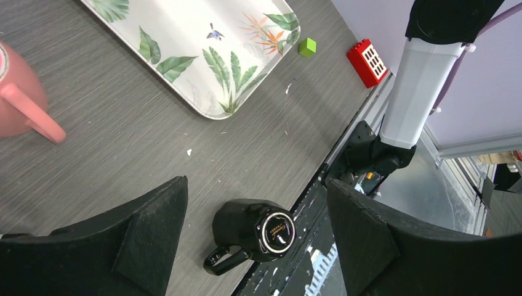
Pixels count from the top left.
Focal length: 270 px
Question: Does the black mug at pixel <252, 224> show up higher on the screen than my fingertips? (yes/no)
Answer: No.

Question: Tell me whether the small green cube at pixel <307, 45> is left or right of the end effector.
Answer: Going by the photo, right.

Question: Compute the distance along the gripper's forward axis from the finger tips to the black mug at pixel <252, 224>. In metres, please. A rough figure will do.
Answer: 0.05m more.

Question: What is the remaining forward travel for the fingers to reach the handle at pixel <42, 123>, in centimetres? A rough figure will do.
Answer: 10cm along the approach axis.

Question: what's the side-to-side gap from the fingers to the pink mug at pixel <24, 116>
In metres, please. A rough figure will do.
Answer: About 0.23m left, I think.

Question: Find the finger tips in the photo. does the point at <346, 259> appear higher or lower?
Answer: The point at <346, 259> is lower in the photo.

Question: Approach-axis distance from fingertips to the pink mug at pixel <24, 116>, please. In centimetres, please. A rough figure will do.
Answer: 11cm.

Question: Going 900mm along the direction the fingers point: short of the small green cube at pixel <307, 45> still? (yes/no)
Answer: No

